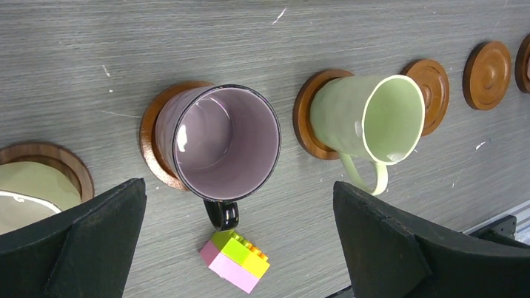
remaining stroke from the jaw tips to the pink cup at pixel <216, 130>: 13.8 centimeters
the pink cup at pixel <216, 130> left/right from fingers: left by 2.5 centimeters
